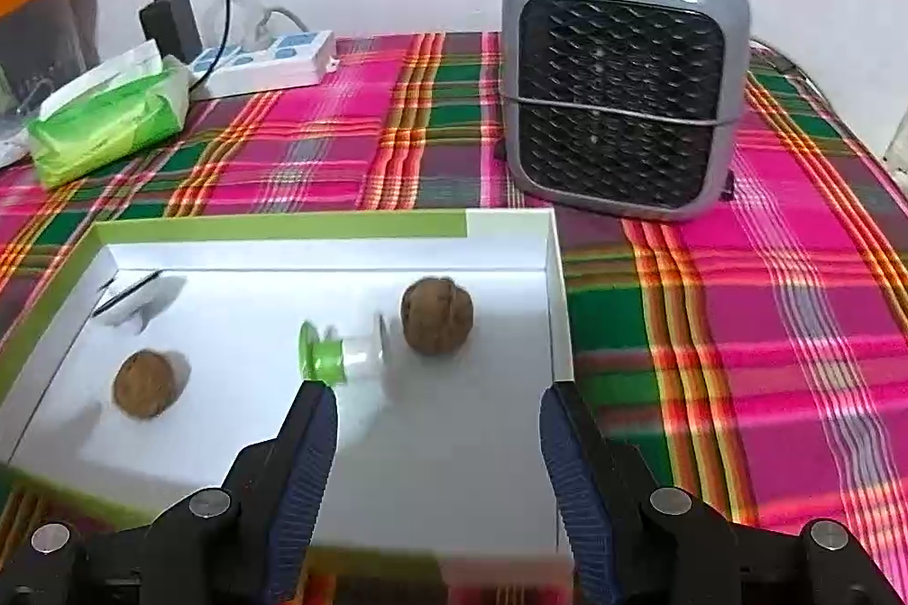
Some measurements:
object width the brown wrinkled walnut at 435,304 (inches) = 1.1
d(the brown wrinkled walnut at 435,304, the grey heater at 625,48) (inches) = 5.3
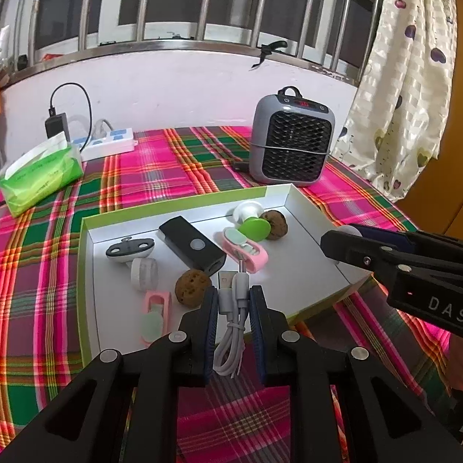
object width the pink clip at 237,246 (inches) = 0.9
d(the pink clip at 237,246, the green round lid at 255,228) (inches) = 1.1
